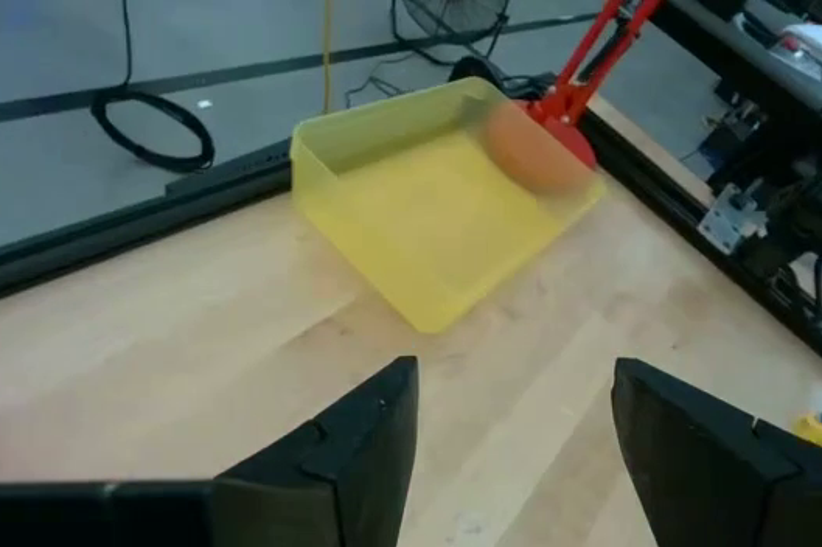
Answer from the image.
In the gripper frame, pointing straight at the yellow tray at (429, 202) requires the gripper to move down.
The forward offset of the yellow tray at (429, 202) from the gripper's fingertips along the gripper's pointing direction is 38.4cm.
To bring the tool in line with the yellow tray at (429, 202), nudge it left.
